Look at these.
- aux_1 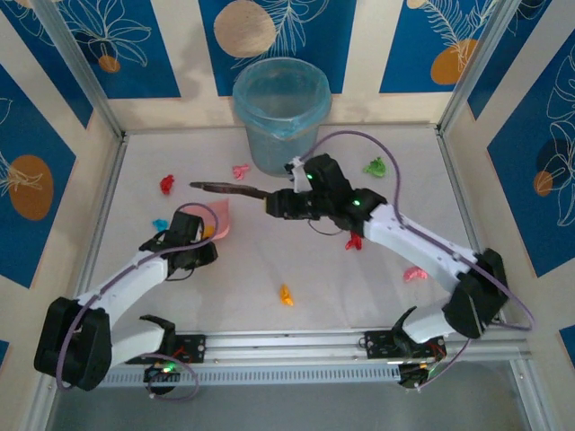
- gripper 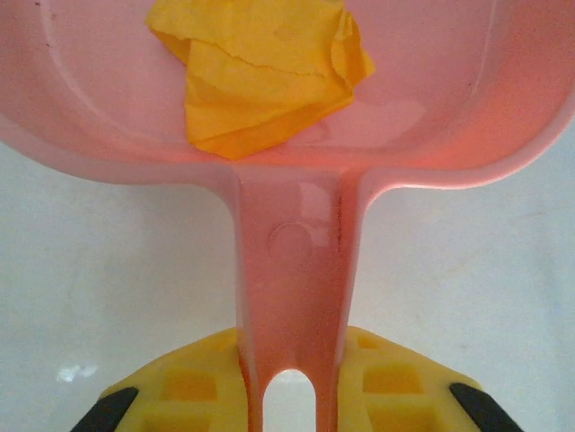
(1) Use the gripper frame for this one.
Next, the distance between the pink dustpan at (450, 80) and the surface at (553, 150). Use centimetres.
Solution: 10.2 cm
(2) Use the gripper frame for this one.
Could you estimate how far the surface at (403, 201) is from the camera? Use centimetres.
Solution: 14.3 cm
